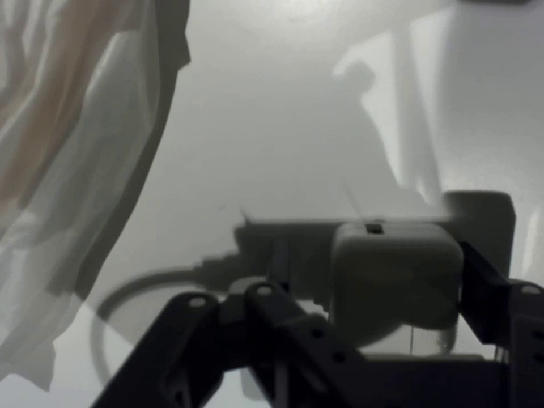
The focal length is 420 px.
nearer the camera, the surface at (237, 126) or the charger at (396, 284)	charger at (396, 284)
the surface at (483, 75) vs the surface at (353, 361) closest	surface at (353, 361)
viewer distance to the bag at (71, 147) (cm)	14.5
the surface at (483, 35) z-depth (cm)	14.5
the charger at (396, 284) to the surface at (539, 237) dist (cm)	6.7
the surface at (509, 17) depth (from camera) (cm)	14.3
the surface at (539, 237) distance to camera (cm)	15.9
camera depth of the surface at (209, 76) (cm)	16.5
